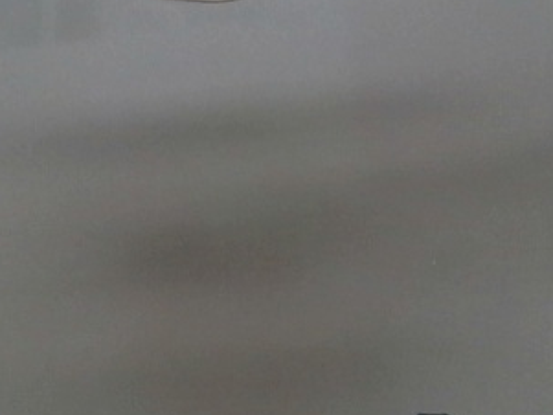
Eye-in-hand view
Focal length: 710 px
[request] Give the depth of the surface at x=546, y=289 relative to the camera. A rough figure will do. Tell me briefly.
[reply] Looks like 60 centimetres.
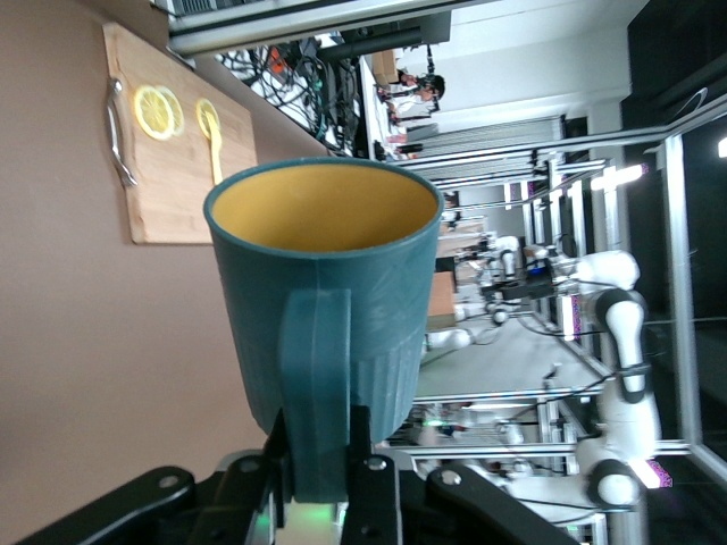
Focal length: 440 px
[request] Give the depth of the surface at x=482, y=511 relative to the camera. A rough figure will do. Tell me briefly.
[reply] Looks like 10 centimetres.
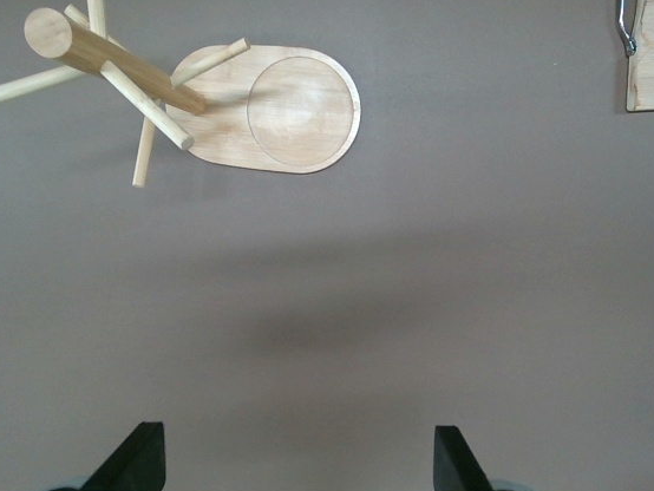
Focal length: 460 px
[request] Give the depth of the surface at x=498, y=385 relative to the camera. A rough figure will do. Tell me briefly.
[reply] Looks like 59 centimetres.
